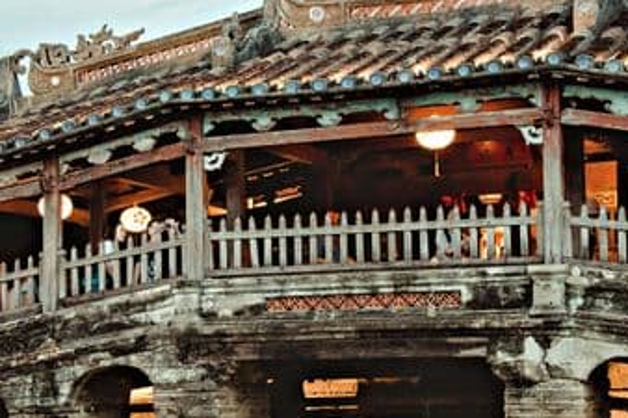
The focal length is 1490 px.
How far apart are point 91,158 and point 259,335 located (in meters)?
3.02

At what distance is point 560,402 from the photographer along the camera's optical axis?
47.6 feet

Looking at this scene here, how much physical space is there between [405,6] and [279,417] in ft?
19.9

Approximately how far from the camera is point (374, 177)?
19362 millimetres

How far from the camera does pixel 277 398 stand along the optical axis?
20.6 meters

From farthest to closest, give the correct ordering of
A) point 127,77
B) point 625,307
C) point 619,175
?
point 127,77
point 619,175
point 625,307

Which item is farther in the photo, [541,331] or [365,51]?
[365,51]

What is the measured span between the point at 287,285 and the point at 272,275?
202 mm

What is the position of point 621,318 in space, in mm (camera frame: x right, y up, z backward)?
(2949, -1056, -14442)

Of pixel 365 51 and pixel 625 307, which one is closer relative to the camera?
pixel 625 307

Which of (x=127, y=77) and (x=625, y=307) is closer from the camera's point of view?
(x=625, y=307)

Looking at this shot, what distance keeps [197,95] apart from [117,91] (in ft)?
15.7

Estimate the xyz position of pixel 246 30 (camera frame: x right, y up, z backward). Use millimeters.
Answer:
(-888, 2323, -19523)

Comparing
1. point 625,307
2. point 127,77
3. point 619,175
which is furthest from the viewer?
point 127,77

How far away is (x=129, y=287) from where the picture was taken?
1644 cm

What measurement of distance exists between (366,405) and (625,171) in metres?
4.79

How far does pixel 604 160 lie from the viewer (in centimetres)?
1823

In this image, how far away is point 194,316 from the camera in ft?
52.0

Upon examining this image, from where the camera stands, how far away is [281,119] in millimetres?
16133

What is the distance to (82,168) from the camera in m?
17.4

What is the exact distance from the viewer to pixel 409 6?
18624mm

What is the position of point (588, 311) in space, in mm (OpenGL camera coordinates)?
(2654, -994, -14570)

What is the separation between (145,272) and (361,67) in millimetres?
3238
